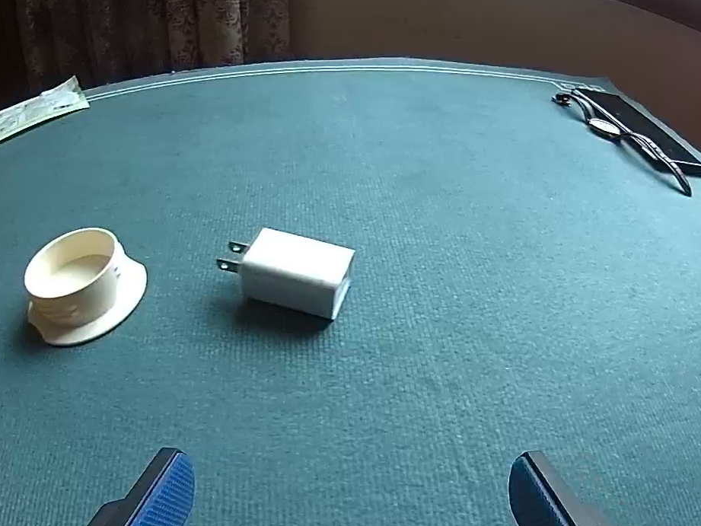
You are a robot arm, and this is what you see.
the white charger cube span (centimetres): 4.7
the white charger cube physical width (centimetres): 3.1
sensor-to-black phone distance (centimetres): 38.1
sensor-to-white charger cube distance (centimetres): 18.9
est. distance the white charger cube at (281, 269) to the black phone at (633, 121) (centimetres): 41.7
